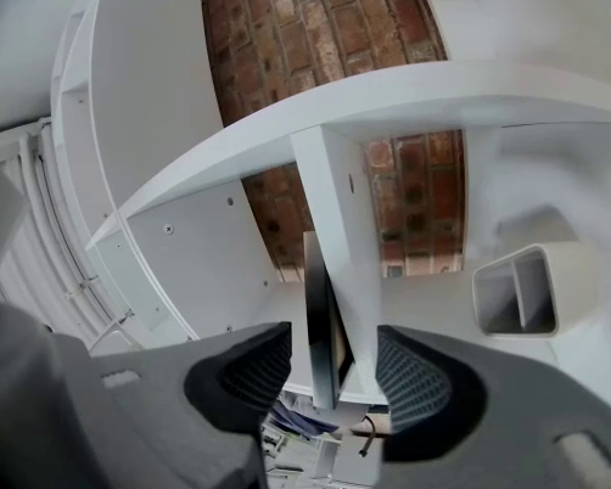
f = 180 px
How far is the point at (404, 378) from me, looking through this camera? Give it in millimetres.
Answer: approx. 66 mm
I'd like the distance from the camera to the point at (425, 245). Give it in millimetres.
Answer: approx. 378 mm
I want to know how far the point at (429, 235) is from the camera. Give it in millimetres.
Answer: approx. 365 mm
